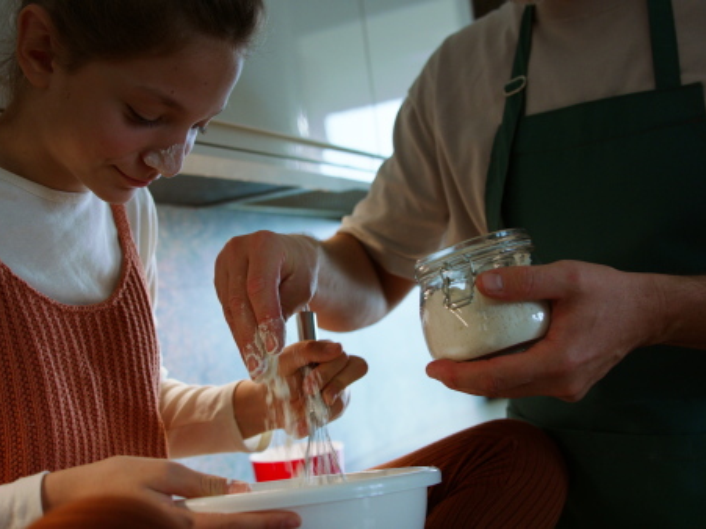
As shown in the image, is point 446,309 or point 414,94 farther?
point 414,94

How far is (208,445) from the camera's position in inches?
39.8

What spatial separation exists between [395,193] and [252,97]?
0.29 meters

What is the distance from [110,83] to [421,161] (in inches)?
19.3

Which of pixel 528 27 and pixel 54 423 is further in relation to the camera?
pixel 528 27

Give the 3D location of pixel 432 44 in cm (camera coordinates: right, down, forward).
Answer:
(17, -48, 175)

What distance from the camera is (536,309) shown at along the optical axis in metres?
0.65

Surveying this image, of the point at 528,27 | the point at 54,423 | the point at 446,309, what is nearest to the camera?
the point at 446,309

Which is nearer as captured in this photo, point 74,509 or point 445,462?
point 74,509

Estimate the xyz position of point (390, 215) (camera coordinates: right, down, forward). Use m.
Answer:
(0.05, -0.07, 1.13)

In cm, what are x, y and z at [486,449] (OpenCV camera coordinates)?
(14, 20, 85)

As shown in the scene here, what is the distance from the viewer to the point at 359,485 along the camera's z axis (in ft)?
1.89

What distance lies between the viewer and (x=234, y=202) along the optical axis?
164 cm

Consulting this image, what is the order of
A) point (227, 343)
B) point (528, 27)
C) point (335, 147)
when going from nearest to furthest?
point (528, 27) < point (335, 147) < point (227, 343)

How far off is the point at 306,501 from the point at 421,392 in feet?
6.10

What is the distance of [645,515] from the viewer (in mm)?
868

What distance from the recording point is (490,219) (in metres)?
1.00

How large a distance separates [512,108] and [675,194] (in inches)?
9.3

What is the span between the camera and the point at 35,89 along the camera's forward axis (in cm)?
81

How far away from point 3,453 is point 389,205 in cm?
60

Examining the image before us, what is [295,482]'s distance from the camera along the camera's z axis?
765 millimetres

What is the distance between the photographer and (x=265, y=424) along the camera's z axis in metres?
1.01

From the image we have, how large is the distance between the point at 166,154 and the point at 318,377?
275mm
